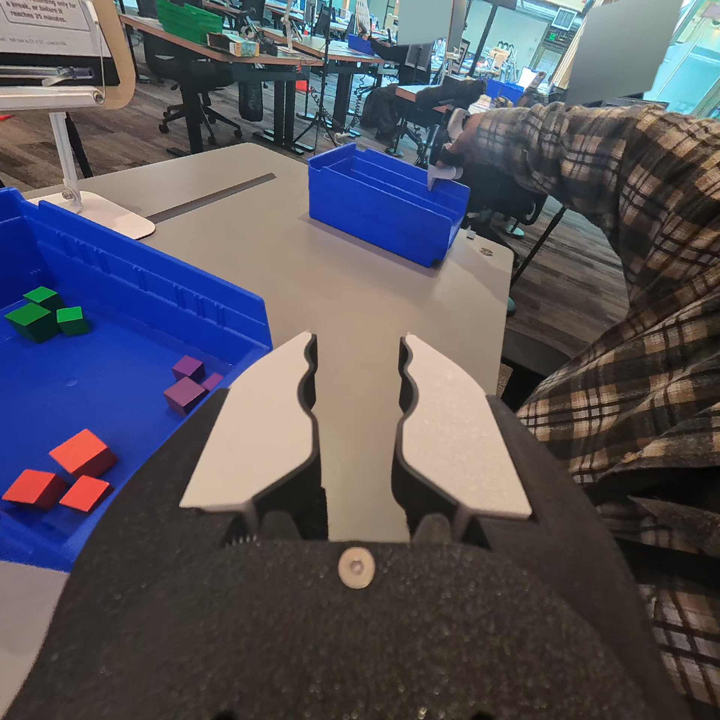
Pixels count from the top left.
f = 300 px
The surface at (601, 443) is at a depth of 11.6 in.
With the surface at (622, 657) set to zero depth, the surface at (227, 419) sits at 1.5 in.
The range from the camera to the surface at (102, 358) is 12.1 in.
Comparing how far the surface at (436, 197) and the surface at (168, 384) are from the camera, the nearer is the surface at (168, 384).
